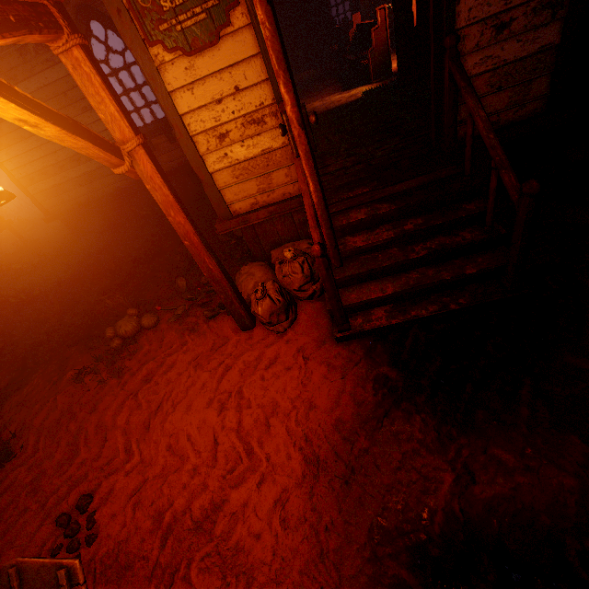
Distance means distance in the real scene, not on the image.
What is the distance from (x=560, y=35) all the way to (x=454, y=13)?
3.77 feet

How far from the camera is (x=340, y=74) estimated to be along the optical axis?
9.76m

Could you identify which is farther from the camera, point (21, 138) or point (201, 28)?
point (21, 138)

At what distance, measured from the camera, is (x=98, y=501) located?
2695 millimetres

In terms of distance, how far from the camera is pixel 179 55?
9.25ft

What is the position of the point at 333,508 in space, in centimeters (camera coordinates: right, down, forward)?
(28, 152, 209)

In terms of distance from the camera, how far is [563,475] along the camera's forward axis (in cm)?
183

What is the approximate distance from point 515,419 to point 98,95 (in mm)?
3778

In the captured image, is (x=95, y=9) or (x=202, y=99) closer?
(x=202, y=99)

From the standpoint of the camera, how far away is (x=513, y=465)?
1.95 m

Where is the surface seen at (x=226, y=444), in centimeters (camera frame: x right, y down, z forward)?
(-62, 136, 268)

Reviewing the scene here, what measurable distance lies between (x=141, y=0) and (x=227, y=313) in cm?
318

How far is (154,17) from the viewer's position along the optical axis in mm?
2621

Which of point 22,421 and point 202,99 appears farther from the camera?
point 22,421

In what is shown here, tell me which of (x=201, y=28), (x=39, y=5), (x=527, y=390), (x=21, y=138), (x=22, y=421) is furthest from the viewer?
(x=21, y=138)

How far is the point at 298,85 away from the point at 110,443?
12498 mm

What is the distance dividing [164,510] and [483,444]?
2569mm

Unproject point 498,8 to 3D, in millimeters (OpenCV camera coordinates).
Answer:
(1845, -2587, 2666)

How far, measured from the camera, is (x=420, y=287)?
2.95 metres

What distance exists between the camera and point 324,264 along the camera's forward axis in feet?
8.15

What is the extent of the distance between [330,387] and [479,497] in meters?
1.29

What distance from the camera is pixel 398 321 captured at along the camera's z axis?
292 centimetres

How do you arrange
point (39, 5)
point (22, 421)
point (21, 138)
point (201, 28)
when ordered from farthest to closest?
1. point (21, 138)
2. point (22, 421)
3. point (201, 28)
4. point (39, 5)
